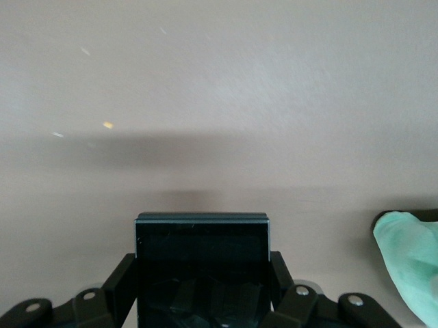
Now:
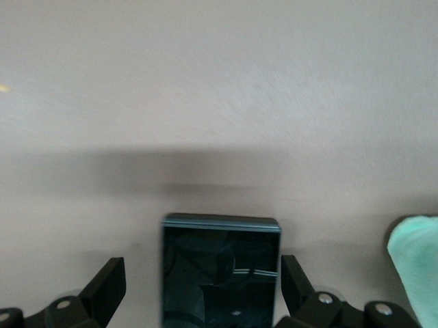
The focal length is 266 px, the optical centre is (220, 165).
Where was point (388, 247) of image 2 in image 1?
[374, 232]
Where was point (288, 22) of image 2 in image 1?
[310, 79]
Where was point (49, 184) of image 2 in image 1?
[137, 191]
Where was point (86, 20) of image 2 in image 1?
[167, 76]
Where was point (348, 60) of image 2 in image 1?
[350, 106]
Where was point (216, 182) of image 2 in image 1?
[257, 189]
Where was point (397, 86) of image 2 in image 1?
[383, 124]
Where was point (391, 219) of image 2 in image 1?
[376, 213]
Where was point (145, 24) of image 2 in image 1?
[209, 79]
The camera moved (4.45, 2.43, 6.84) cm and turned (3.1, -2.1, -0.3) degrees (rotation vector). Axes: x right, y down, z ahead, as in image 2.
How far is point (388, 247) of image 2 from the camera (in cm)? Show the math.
Match in image 1: (374, 232)
Lens distortion: small
With the camera's turn undone = (374, 232) rotated by (-3.1, 2.1, 0.3) degrees = (389, 250)
Shift in y = 250 - 247 = 3 px, too small to triangulate
Estimated depth: about 15.9 cm
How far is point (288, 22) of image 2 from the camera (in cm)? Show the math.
Match in image 1: (310, 79)
Lens distortion: small
With the camera's turn undone = (310, 79) rotated by (-3.1, 2.1, 0.3) degrees = (320, 94)
Shift in y = 94 - 22 = 72 px
Pixels from centre = 94 - 165 = -71 px
Depth = (focal length * move down - pixels from centre * move ahead) / shift = (266 * 2.43 - (-71) * 6.84) / 72 = (646.38 - (-485.64)) / 72 = 1132.02 / 72 = 15.7 cm
